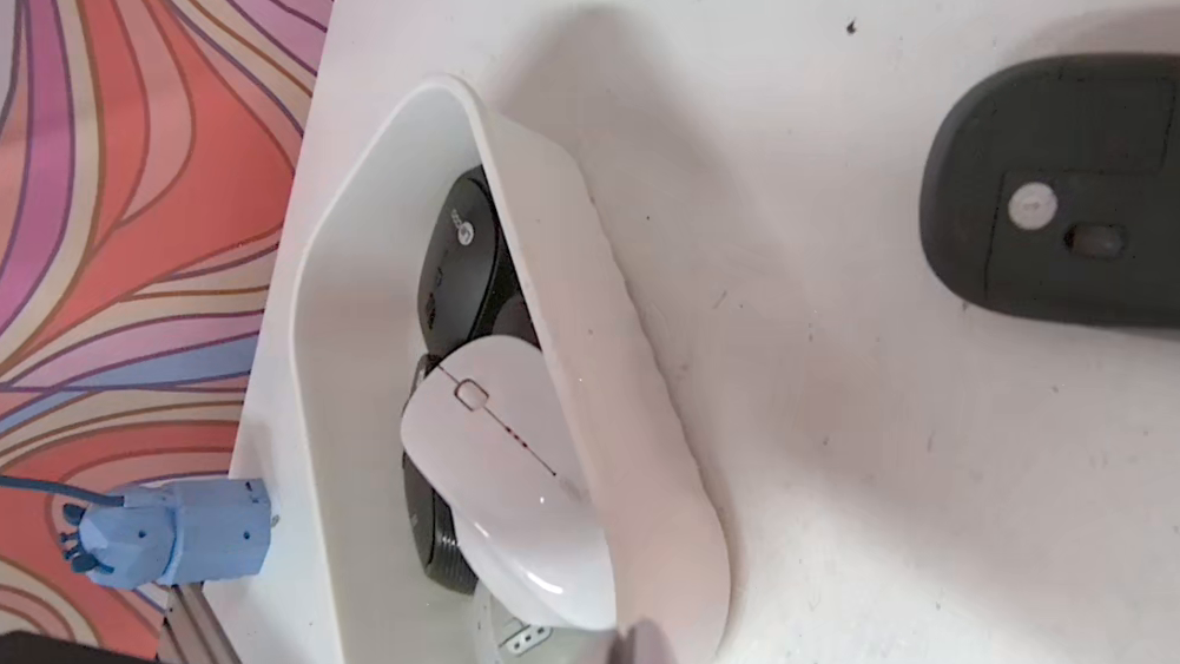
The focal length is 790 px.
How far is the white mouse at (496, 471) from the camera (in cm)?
26.1
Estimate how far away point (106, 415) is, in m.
0.573
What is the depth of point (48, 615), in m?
0.578
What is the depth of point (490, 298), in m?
0.343
